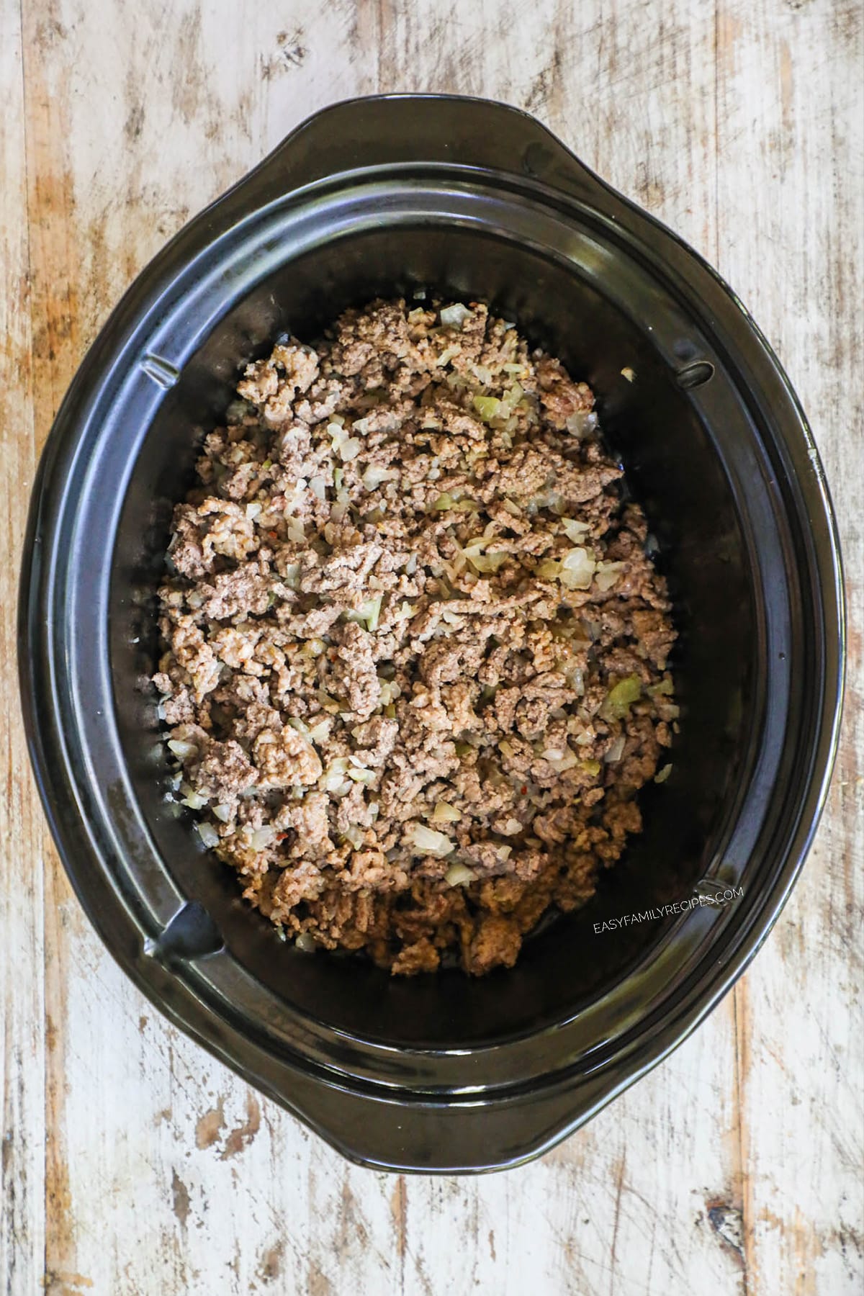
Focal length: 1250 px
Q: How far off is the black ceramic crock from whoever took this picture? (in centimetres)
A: Approx. 42.5 cm.
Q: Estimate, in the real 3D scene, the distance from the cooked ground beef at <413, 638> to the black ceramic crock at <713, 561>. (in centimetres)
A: Approx. 10.6 cm.
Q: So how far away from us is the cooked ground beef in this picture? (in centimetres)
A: Approx. 44.0 cm.
